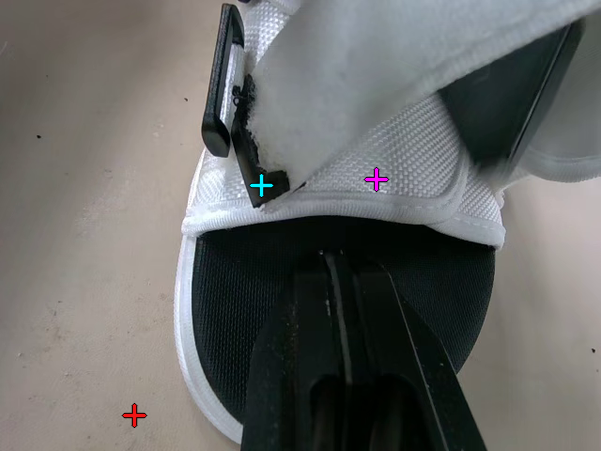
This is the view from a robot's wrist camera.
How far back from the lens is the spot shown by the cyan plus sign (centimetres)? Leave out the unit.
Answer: 7.4
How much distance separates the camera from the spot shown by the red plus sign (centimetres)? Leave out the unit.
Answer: 9.3
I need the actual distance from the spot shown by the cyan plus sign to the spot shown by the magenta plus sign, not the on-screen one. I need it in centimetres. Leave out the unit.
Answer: 2.7
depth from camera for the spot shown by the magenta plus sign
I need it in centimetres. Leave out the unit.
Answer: 8.4
